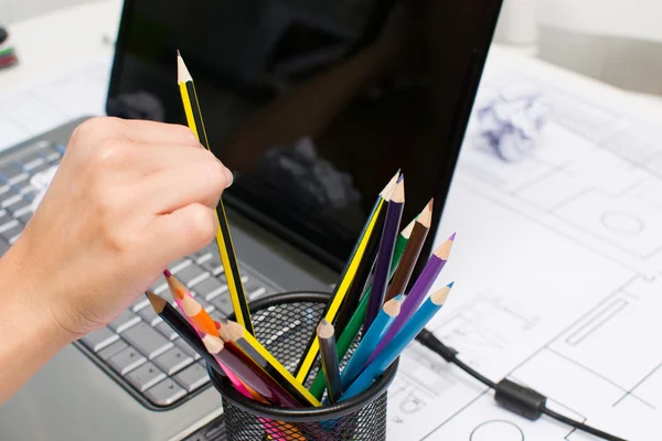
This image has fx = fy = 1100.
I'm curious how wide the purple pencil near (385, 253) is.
0.006 m

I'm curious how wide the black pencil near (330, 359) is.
0.006 m

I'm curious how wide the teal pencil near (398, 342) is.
0.006 m

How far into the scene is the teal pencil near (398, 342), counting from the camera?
0.471 m

